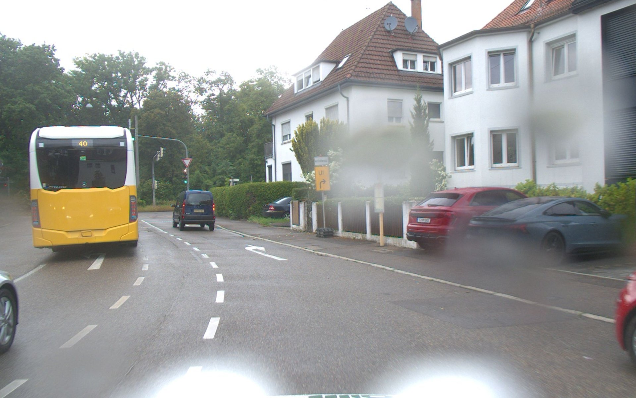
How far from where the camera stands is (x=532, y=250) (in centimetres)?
1091

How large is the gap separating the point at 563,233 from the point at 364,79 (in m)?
20.6

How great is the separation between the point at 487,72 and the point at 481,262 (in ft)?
39.3

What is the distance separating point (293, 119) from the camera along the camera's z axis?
38.1 metres

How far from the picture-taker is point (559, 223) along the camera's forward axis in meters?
11.3

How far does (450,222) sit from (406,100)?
66.1 ft

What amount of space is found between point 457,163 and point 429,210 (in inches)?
411

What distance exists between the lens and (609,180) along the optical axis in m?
18.2

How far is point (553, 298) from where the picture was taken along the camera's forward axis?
27.0 feet

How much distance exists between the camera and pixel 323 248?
1684 cm

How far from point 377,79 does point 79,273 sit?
74.4ft

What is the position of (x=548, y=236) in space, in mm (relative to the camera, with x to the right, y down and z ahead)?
(4656, 804, 11082)

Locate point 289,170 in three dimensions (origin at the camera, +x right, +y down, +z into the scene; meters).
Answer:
(-2.46, -1.72, 38.99)

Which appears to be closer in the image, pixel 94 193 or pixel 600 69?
pixel 94 193

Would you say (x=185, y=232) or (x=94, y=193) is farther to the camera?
(x=185, y=232)

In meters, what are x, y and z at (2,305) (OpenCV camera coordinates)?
(-3.23, 1.05, 5.39)

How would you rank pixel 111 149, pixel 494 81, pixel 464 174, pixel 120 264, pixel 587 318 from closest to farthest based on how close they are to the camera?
pixel 587 318 < pixel 120 264 < pixel 111 149 < pixel 464 174 < pixel 494 81

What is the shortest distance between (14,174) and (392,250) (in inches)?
2196

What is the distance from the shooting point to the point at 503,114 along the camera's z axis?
70.8 feet

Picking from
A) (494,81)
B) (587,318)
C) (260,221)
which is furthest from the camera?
(260,221)

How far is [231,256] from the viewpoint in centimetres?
1406

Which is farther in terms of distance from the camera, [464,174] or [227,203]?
[227,203]

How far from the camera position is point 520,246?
10956 mm
